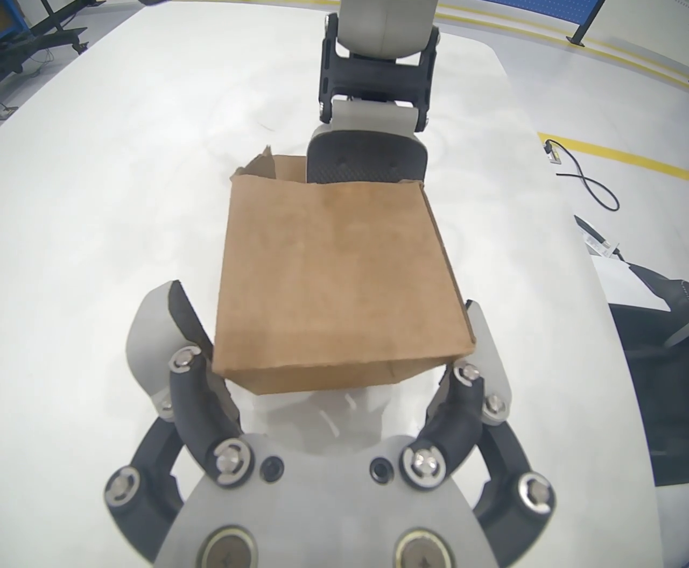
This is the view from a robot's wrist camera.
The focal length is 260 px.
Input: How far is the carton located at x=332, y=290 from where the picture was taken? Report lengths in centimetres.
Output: 8.8
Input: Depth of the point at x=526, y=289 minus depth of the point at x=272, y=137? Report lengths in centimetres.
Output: -5.1
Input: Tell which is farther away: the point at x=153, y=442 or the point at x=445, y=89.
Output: point at x=445, y=89
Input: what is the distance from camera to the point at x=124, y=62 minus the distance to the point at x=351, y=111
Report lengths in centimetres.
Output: 18.0
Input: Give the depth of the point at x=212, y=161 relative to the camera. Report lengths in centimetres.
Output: 22.3
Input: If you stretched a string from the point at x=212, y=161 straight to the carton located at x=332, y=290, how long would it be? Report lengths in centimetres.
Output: 20.5
